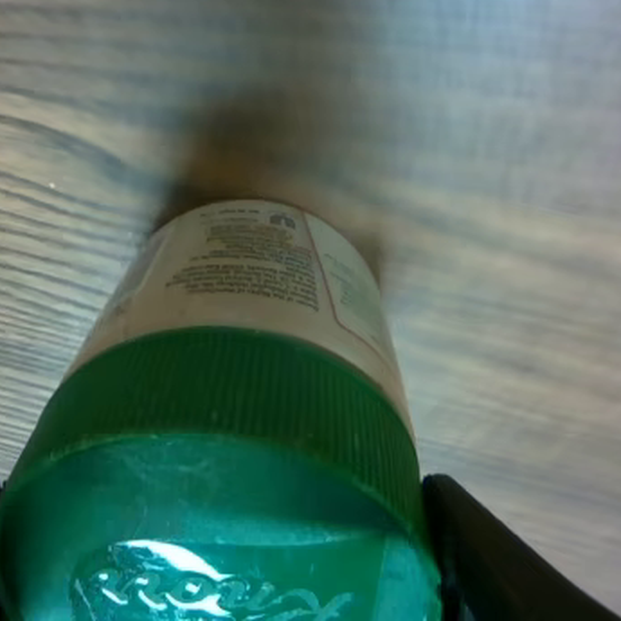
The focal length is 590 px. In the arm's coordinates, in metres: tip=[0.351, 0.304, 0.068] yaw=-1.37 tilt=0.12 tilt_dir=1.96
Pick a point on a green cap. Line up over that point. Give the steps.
Green cap: at (209, 501)
Going straight down, the gripper lands at: (229, 508)
Offset right in the picture ≈ 0.000 m
Offset up in the picture ≈ 0.019 m
Picture right, in the arm's axes = (cos(yaw), sin(yaw)) = (cos(-1.37), sin(-1.37)) = (0.199, -0.980)
Picture up, in the arm's axes = (-sin(yaw), cos(yaw)) = (0.980, 0.199)
Move = offset right × picture right + offset up × picture up = 0.000 × (0.199, -0.980) + 0.019 × (0.980, 0.199) = (0.019, 0.004) m
Goal = tip + move = (0.351, 0.304) + (0.019, 0.004) = (0.370, 0.308) m
Distance to move = √(0.019² + 0.004²) = 0.019 m
Lined up before moving (within 0.02 m)? 0.019 < 0.02, so yes
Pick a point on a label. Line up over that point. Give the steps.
Label: at (249, 267)
Going straight down, the gripper lands at: (229, 508)
Offset right in the picture ≈ 0.001 m
Offset up in the picture ≈ 0.033 m
Picture right, in the arm's axes = (cos(yaw), sin(yaw)) = (cos(-1.37), sin(-1.37)) = (0.199, -0.980)
Picture up, in the arm's axes = (-sin(yaw), cos(yaw)) = (0.980, 0.199)
Move = offset right × picture right + offset up × picture up = 0.001 × (0.199, -0.980) + 0.033 × (0.980, 0.199) = (0.033, 0.006) m
Goal = tip + move = (0.351, 0.304) + (0.033, 0.006) = (0.384, 0.310) m
Distance to move = √(0.033² + 0.006²) = 0.034 m
Lined up before moving (within 0.02 m)? 0.034 ≥ 0.02, so no
